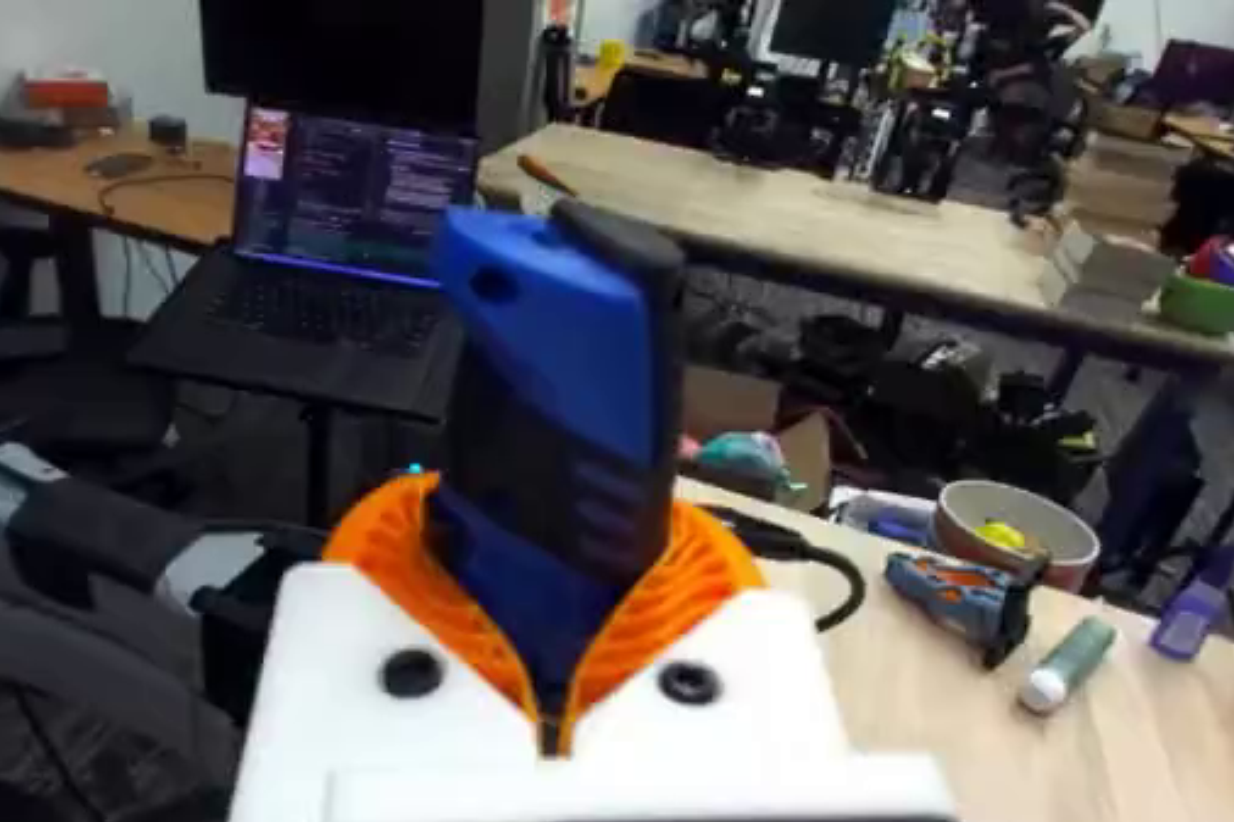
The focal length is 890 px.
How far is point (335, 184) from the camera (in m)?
1.110
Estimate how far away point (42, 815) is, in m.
1.465
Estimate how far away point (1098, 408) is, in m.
3.230
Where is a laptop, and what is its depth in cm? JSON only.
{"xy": [352, 184], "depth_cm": 110.9}
